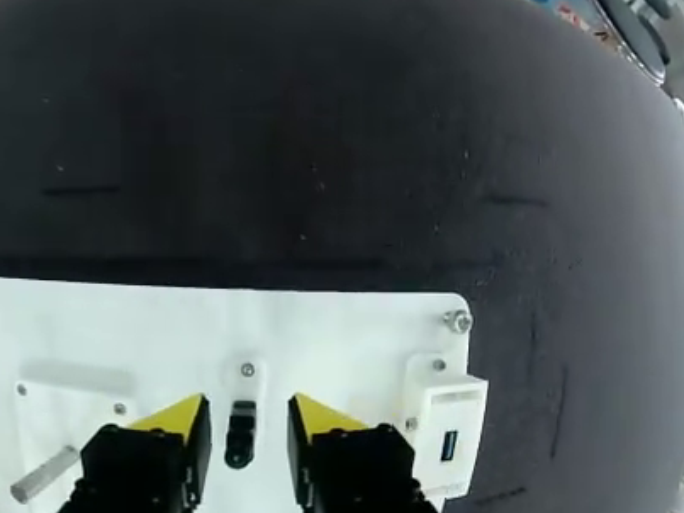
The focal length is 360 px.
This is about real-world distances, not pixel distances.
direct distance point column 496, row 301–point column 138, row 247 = 16 cm.
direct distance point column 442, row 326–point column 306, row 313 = 6 cm.
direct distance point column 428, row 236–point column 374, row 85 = 8 cm.
